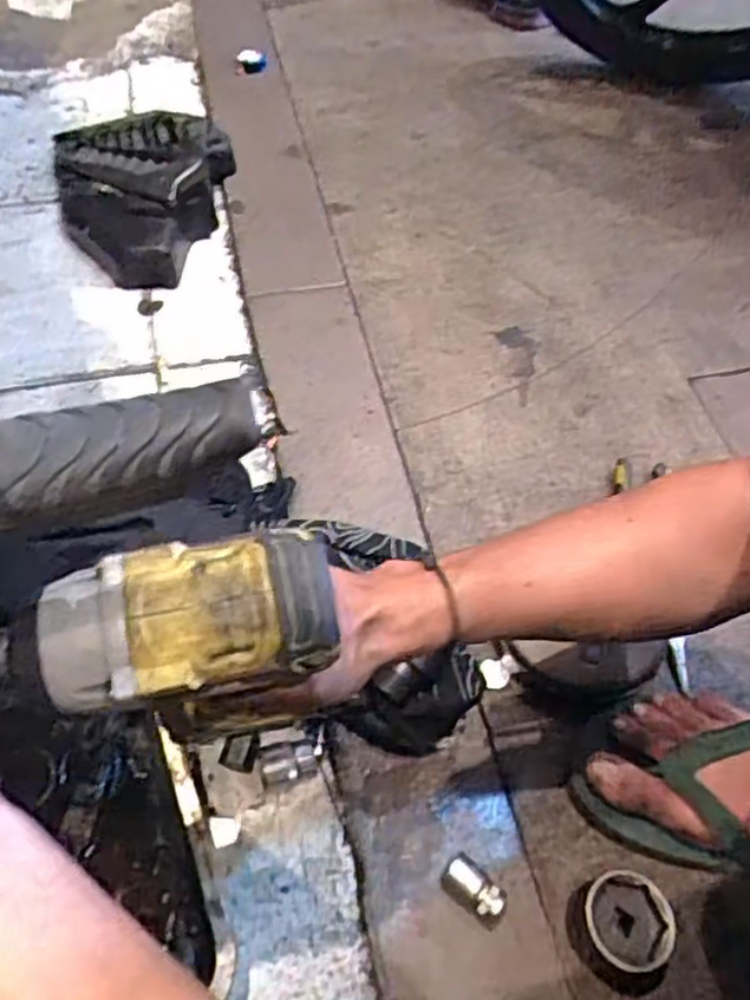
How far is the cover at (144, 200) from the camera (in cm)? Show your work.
Endpoints: (53, 170), (236, 170)
Real size ≈ 21.4 cm
Apparent size = 236 − 53 = 183 px
Focal length ≈ 780 px
Depth = focal length × real size / apparent size = 780 × 21.4 / 183 = 91.2 cm
